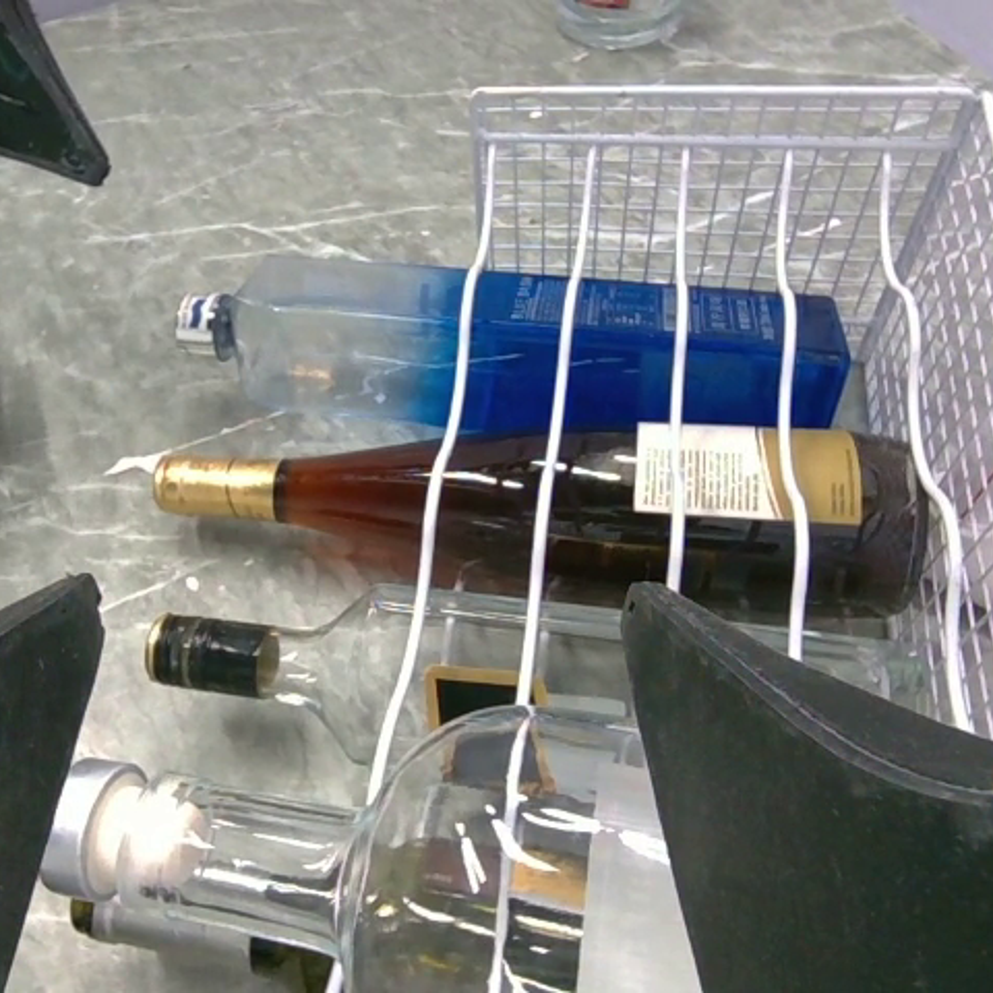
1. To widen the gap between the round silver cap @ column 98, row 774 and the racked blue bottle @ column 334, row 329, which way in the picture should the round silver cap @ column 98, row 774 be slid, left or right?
Left
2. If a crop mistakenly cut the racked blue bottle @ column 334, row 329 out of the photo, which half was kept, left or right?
Right
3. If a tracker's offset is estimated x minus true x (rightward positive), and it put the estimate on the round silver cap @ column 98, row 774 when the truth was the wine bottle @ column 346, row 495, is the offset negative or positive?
Negative
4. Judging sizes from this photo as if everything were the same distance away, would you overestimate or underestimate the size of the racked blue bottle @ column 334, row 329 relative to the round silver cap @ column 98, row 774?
Underestimate
